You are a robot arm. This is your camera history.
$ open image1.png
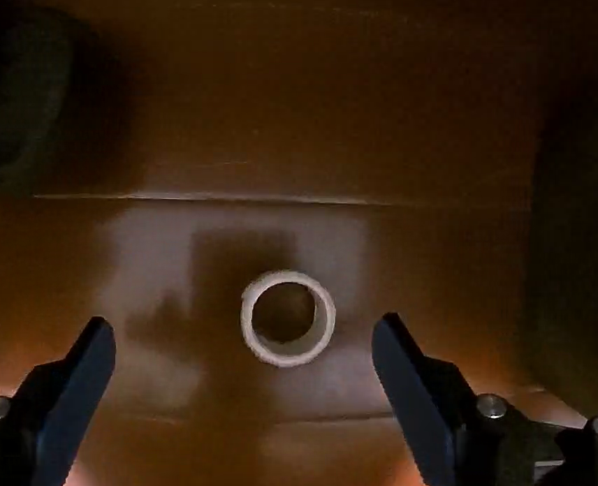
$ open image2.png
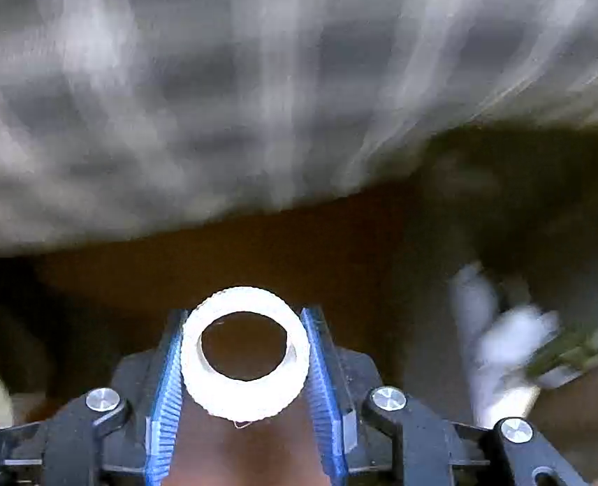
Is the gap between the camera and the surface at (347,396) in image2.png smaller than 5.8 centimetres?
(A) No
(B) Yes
A
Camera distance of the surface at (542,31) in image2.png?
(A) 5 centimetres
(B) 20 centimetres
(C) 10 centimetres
C
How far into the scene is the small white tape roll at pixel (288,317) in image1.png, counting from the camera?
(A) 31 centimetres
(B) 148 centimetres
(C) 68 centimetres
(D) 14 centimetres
D
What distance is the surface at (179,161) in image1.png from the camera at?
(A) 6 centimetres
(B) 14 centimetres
B
